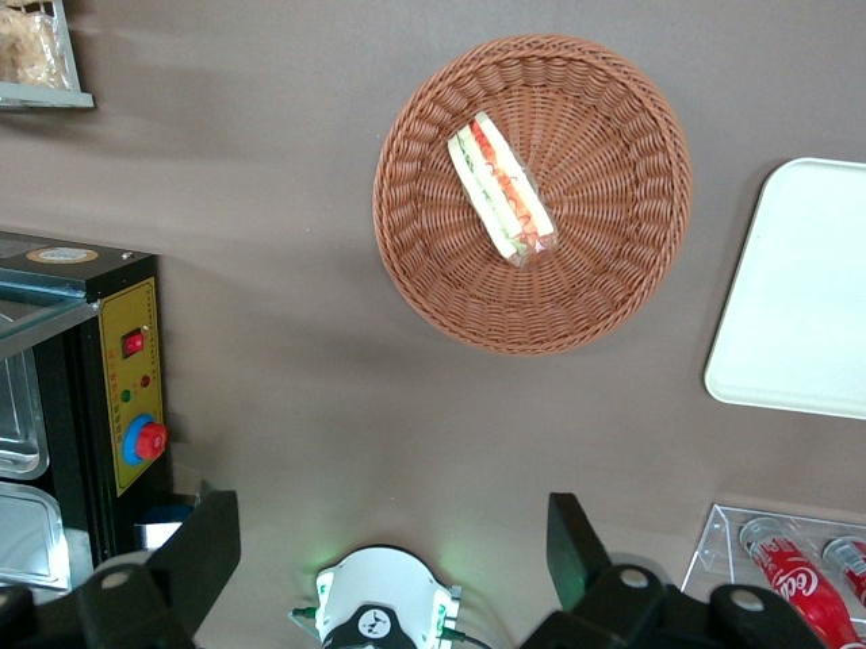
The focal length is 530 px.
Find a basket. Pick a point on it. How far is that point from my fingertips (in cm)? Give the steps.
Where the fingertips would meet: at (397, 499), depth ≈ 16.3 cm
Basket: at (407, 258), depth ≈ 53.2 cm
Ahead = object depth - fingertip depth = 53.2 - 16.3 = 36.9 cm
Right of the fingertips ≈ -1.7 cm
Down from the fingertips ≈ -12.6 cm
Straight-line distance = sqrt(ahead^2 + right^2 + down^2) = sqrt(36.9^2 + (-1.7)^2 + (-12.6)^2) = 39.0 cm
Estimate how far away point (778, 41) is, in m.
0.475
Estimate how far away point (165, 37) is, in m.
0.512
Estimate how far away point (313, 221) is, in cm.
56.5
